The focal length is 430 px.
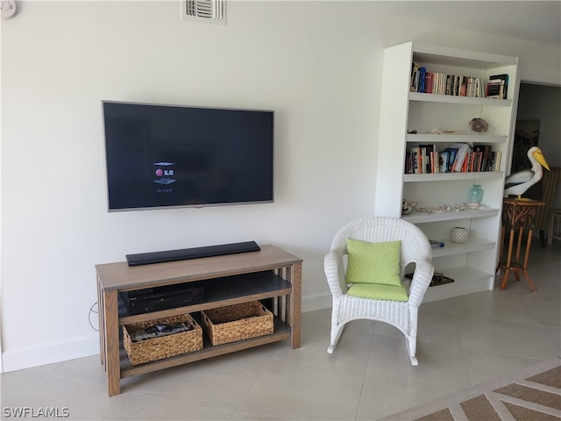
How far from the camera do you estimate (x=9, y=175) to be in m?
2.32

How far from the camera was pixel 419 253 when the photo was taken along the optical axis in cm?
289

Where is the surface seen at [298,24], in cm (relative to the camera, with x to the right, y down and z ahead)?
(13, -130, 300)

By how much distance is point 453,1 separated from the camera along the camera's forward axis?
301 cm

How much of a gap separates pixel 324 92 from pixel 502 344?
2161mm

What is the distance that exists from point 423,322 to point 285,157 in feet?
5.33

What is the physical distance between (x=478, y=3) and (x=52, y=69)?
2.83 metres

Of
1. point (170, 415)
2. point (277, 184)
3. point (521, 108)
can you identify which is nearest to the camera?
point (170, 415)

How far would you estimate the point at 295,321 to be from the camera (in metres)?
2.77

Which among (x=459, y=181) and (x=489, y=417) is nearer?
(x=489, y=417)

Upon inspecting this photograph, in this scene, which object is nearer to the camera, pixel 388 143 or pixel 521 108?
pixel 388 143

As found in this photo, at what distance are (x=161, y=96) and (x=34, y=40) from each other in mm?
710

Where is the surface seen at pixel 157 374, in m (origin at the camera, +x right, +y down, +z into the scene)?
(-0.71, 0.94, 2.47)

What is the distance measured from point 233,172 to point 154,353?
46.6 inches

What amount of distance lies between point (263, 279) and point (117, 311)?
0.96m

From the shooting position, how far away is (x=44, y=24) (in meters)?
2.30

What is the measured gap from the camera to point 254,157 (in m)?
2.84

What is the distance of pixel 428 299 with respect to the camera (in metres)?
3.67

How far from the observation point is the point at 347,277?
2.95 m

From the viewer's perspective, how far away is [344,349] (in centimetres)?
280

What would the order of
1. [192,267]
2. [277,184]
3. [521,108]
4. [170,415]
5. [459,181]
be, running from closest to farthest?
[170,415] < [192,267] < [277,184] < [459,181] < [521,108]

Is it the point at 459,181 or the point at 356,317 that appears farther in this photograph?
the point at 459,181

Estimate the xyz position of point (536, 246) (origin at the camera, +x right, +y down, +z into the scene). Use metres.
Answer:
(3.37, 0.48, 5.67)
